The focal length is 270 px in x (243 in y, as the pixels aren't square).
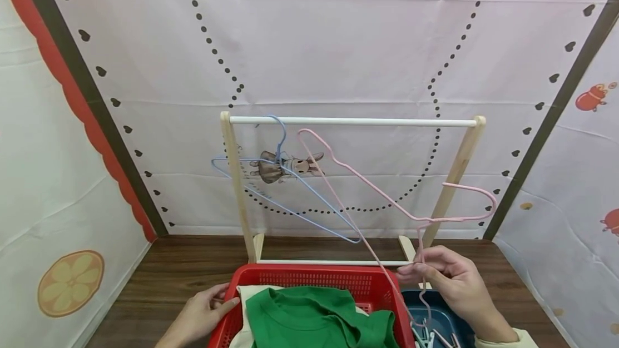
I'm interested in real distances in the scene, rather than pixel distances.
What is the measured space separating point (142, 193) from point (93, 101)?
0.853ft

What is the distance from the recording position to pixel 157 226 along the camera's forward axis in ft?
2.543

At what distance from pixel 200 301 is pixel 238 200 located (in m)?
0.208

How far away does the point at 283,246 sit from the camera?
2.453 ft

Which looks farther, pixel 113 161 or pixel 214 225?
pixel 214 225

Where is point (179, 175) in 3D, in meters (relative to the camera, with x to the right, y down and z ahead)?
(-0.314, 0.004, 0.674)

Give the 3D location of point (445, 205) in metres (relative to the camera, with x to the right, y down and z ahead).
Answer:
(0.286, 0.073, 0.555)

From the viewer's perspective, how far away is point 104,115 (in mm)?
579

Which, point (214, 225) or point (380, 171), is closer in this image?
point (380, 171)

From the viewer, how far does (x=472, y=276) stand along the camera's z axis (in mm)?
342

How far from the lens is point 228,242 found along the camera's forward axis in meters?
0.791

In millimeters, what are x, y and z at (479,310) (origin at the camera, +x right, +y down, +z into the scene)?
(213, 190, 323)

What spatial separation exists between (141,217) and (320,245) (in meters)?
0.476

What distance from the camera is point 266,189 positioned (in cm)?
67.0

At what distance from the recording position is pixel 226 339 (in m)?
0.482

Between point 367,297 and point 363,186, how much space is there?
293 millimetres

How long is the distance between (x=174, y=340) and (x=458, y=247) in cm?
73.8

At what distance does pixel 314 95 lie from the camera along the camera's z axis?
551mm

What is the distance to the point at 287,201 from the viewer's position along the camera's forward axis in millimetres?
688

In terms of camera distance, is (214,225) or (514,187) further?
(214,225)

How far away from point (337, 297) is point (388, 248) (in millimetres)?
236
